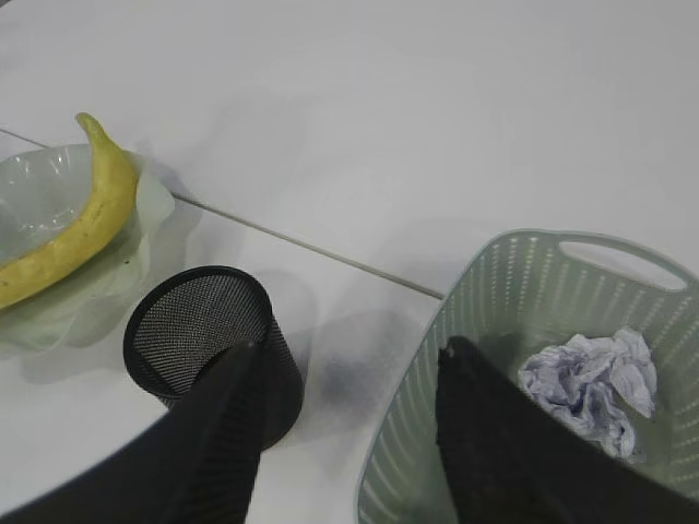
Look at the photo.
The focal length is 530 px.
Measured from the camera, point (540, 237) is 328 millimeters away.
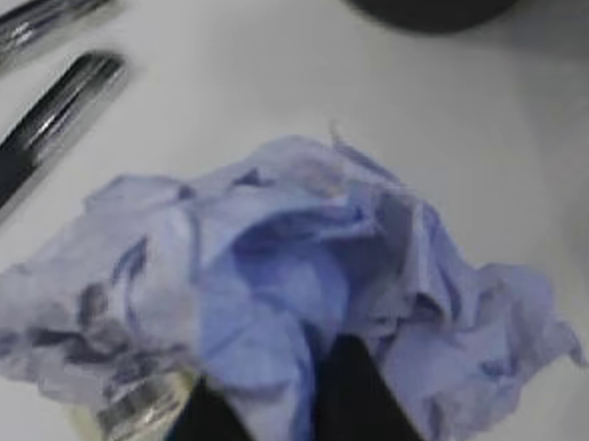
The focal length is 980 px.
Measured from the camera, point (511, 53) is 303 millimeters away.
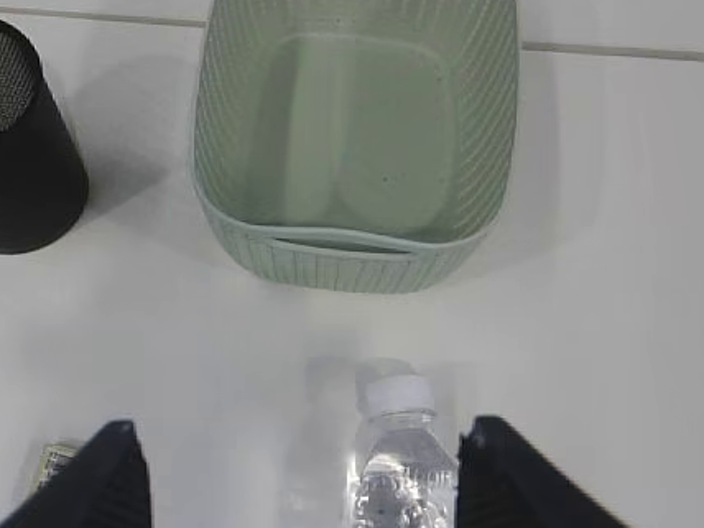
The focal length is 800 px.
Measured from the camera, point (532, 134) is 498 millimeters away.
